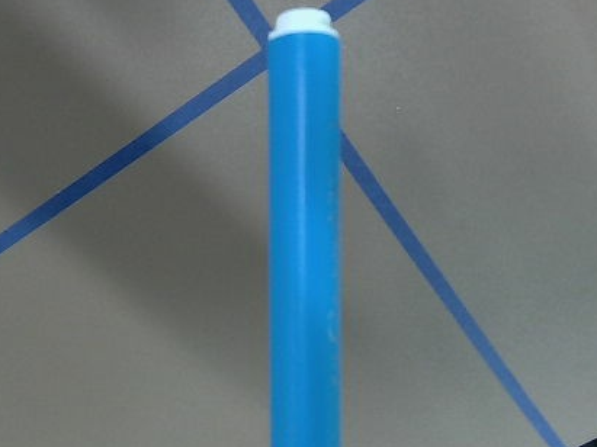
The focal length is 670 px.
What's the as-the-crow-flies distance from point (506, 289) to the blue pen at (304, 257), in centimetres? Number only. 36.9
Could you estimate how much farther point (455, 314) is from the camera than the blue pen at (304, 257), in centimetres? Number only. 34.5
quick check: point (329, 48) or point (48, 148) closer to cam? point (329, 48)
What's the depth of point (334, 193) in this frame, in centimetres? Number only. 11.9
What's the camera depth reading for point (352, 338), in centimetres? Number only. 45.9
